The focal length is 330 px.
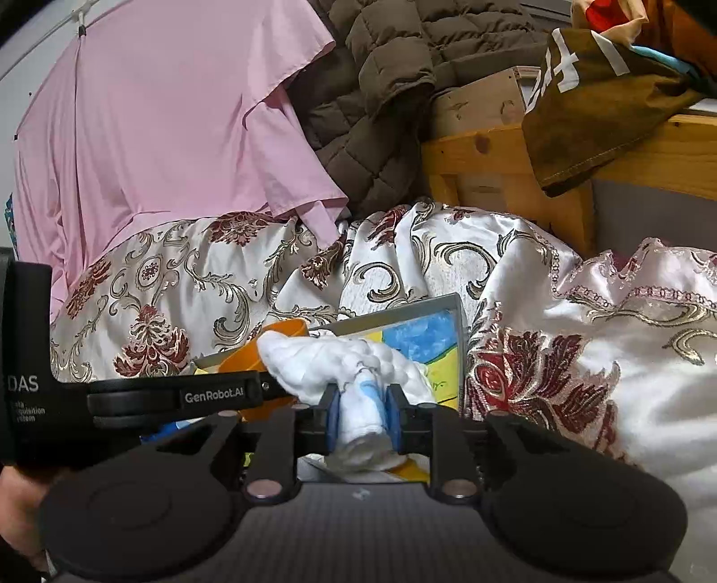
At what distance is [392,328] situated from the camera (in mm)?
292

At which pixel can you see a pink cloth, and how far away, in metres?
(170,125), 0.716 metres

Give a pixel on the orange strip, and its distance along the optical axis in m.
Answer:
[243,358], 0.224 m

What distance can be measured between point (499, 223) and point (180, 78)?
3.182ft

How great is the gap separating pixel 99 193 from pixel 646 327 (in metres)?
1.189

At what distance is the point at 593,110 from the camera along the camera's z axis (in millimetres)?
165

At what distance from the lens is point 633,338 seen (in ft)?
0.383

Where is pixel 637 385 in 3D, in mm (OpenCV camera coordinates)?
(111, 29, 98)

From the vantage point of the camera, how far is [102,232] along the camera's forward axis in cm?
76.2

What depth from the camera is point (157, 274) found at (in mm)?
488

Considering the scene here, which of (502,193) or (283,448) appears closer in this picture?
(283,448)

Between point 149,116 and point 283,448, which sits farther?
point 149,116

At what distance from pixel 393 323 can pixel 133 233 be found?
2.025ft

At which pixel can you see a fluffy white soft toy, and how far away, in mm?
[353, 363], 144 mm

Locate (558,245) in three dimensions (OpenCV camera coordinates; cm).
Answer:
(16.8, -5.7, 24.6)

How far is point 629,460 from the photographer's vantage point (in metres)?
0.086

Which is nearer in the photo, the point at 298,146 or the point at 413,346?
the point at 413,346

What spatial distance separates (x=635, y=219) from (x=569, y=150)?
0.258ft

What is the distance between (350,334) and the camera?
0.309m

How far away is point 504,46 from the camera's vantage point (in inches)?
15.66
